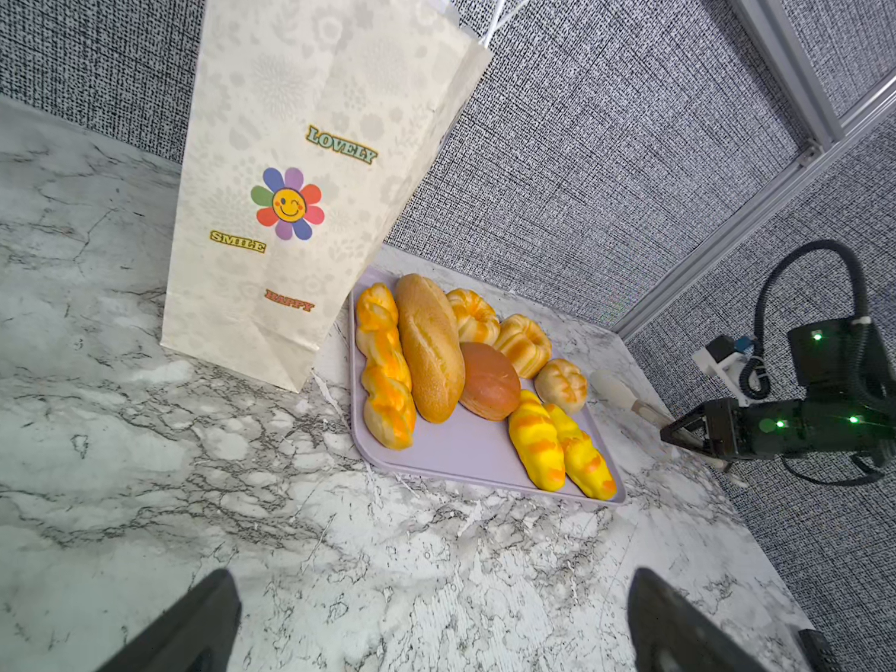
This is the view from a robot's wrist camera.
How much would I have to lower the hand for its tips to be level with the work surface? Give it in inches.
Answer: about 7.7 inches
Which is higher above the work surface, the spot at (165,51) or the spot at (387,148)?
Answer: the spot at (387,148)
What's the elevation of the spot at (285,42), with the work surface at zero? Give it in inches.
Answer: about 8.8 inches
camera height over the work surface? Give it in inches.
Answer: about 11.1 inches
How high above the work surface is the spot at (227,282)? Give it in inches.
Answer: about 3.3 inches
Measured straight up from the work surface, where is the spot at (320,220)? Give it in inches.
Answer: about 6.1 inches
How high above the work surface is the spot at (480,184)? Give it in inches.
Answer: about 4.7 inches
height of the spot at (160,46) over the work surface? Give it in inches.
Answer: about 3.3 inches
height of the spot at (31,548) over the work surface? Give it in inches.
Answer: about 0.0 inches
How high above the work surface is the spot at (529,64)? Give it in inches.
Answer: about 10.6 inches
